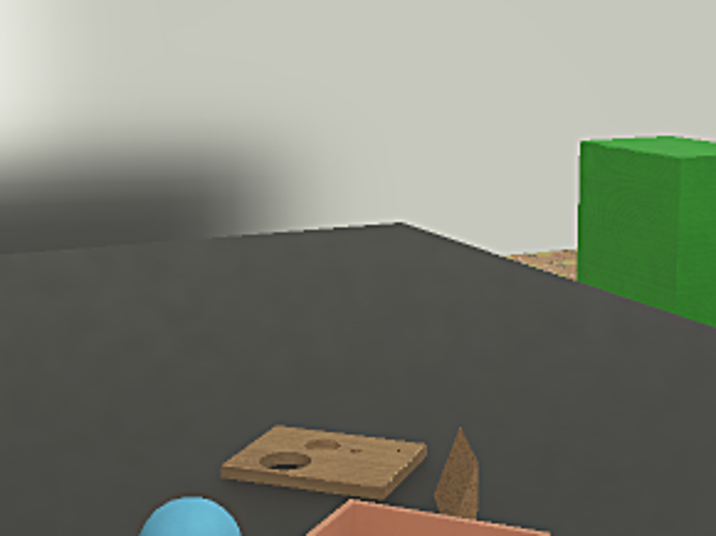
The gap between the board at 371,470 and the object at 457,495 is 3.3cm.
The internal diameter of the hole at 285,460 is 4.2cm.
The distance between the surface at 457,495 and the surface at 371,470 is 10.8cm.
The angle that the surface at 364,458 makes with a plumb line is 90 degrees.
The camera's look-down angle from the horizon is 12 degrees.
